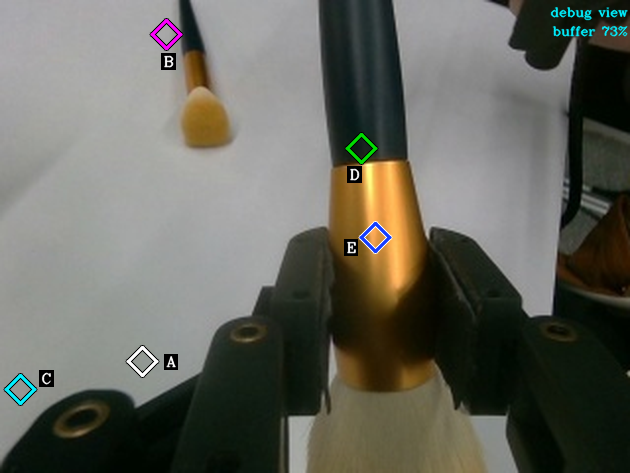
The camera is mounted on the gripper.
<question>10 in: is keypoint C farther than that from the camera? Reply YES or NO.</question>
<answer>NO</answer>
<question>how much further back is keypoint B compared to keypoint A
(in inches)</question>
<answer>I'd say 5.4 in.</answer>
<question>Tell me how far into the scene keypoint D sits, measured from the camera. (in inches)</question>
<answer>Depth: 2.9 in.</answer>
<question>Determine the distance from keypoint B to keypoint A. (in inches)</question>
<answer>My estimate is 10.1 in.</answer>
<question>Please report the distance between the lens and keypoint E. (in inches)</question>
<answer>About 2.9 in from the camera.</answer>
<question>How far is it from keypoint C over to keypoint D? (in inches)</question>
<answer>About 7.6 in.</answer>
